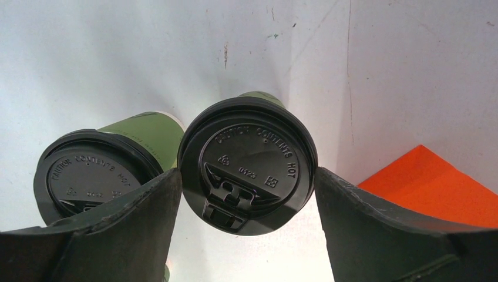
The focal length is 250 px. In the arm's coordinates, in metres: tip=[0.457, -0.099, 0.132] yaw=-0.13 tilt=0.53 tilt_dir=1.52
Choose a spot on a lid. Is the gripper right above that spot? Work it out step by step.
Lid: at (248, 164)
Where the gripper would land: (247, 171)
Gap right in the picture ≈ 0.000 m
Gap up in the picture ≈ 0.004 m
Picture right, in the arm's axes = (cos(yaw), sin(yaw)) = (cos(-0.13), sin(-0.13)) = (0.992, -0.130)
Picture up, in the arm's axes = (-sin(yaw), cos(yaw)) = (0.130, 0.992)
Move = gap right * picture right + gap up * picture up = 0.000 * (0.992, -0.130) + 0.004 * (0.130, 0.992) = (0.001, 0.004) m
New position = tip + move = (0.457, -0.099) + (0.001, 0.004) = (0.458, -0.095) m
Length of the move = sqrt(0.001^2 + 0.004^2) = 0.004 m
Lined up (within 0.02 m)? 0.004 < 0.02, so yes
